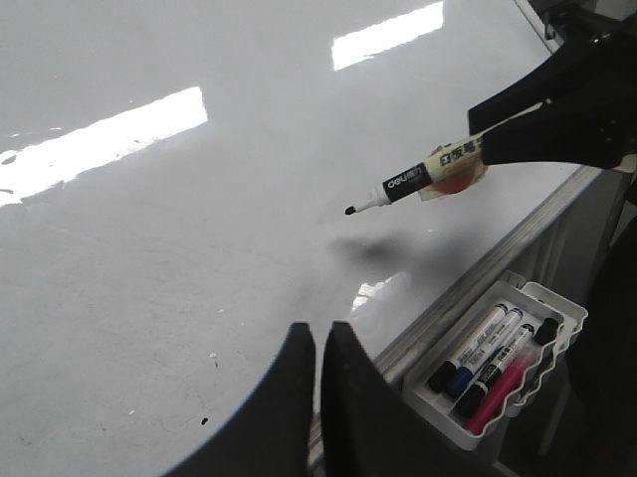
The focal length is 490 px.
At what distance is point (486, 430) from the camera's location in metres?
0.442

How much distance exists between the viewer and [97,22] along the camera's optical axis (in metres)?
0.291

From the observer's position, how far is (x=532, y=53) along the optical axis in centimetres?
54.2

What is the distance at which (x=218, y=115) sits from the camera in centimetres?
31.2

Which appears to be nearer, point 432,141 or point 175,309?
point 175,309

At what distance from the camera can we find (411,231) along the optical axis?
1.200ft

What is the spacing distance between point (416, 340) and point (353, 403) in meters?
0.266

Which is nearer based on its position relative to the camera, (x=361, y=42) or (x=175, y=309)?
(x=175, y=309)

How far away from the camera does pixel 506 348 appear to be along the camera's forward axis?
51.7 cm

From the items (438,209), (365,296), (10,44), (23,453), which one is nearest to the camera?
(23,453)

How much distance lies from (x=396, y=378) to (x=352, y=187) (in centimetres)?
13.1

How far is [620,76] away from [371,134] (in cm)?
16.2

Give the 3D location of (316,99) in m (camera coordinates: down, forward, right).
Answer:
(-0.086, 0.355, -0.002)

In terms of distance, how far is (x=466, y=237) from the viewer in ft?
1.281

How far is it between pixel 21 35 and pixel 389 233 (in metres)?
0.254

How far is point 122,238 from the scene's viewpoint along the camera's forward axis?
26.3 cm

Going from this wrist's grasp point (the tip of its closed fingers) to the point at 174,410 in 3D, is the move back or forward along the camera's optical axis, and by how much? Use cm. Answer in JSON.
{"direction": "forward", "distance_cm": 13.3}

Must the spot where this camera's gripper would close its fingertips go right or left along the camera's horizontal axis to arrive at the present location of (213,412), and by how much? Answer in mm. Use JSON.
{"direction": "left", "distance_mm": 55}

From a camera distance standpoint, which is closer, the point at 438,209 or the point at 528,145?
the point at 528,145

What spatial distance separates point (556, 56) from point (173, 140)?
9.08 inches

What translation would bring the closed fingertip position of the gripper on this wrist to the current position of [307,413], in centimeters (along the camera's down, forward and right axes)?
(-0.2, -3.9, -0.1)

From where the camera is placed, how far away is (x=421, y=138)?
396 mm

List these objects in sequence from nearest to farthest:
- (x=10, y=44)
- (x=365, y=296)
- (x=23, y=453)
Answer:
(x=23, y=453) → (x=10, y=44) → (x=365, y=296)

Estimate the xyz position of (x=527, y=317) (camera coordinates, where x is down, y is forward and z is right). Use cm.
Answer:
(11.1, 55.6, 23.4)

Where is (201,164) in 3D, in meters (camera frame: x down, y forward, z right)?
(-0.033, 0.297, -0.071)

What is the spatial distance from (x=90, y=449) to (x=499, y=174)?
1.200 ft

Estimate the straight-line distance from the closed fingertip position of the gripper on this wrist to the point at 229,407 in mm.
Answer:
167
